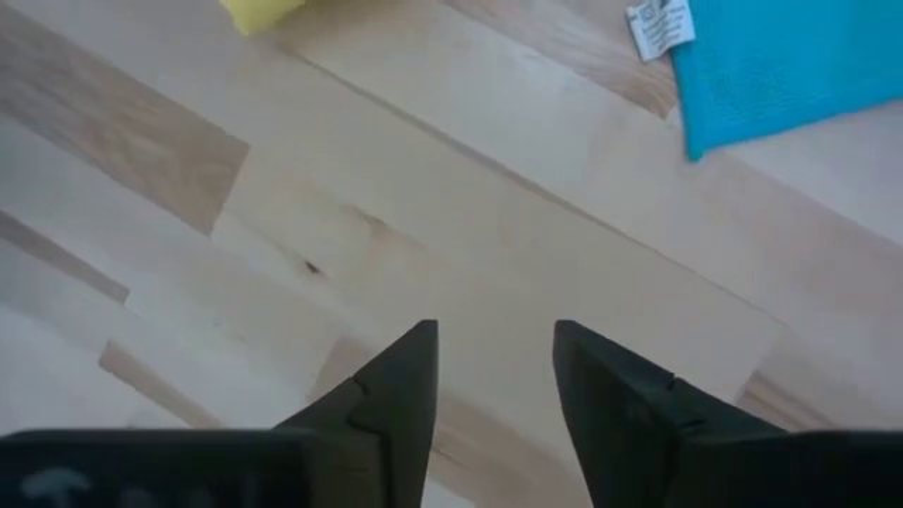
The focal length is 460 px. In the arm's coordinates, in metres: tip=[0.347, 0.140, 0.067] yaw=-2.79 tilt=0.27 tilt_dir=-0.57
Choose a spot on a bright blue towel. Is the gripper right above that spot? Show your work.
Bright blue towel: pixel (792, 62)
Spot straight below the gripper: (512, 275)
Offset right in the picture ≈ 0.096 m
Offset up in the picture ≈ 0.080 m
Picture right, in the arm's axes = (cos(yaw), sin(yaw)) = (cos(-2.79), sin(-2.79)) = (-0.939, -0.344)
Picture up, in the arm's axes = (-sin(yaw), cos(yaw)) = (0.344, -0.939)
Move = offset right * picture right + offset up * picture up = 0.096 * (-0.939, -0.344) + 0.080 * (0.344, -0.939) = (-0.063, -0.108) m
Goal = tip + move = (0.347, 0.140) + (-0.063, -0.108) = (0.284, 0.032) m
Distance to move = sqrt((-0.063)^2 + (-0.108)^2) = 0.125 m
Lined up (within 0.02 m)? 0.125 >= 0.02, so no
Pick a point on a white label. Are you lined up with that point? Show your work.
White label: pixel (672, 28)
Spot straight below the gripper: (512, 275)
Offset right in the picture ≈ 0.055 m
Offset up in the picture ≈ 0.091 m
Picture right, in the arm's axes = (cos(yaw), sin(yaw)) = (cos(-2.79), sin(-2.79)) = (-0.939, -0.344)
Picture up, in the arm's axes = (-sin(yaw), cos(yaw)) = (0.344, -0.939)
Move = offset right * picture right + offset up * picture up = 0.055 * (-0.939, -0.344) + 0.091 * (0.344, -0.939) = (-0.020, -0.104) m
Goal = tip + move = (0.347, 0.140) + (-0.020, -0.104) = (0.327, 0.036) m
Distance to move = sqrt((-0.020)^2 + (-0.104)^2) = 0.106 m
Lined up (within 0.02 m)? 0.106 >= 0.02, so no
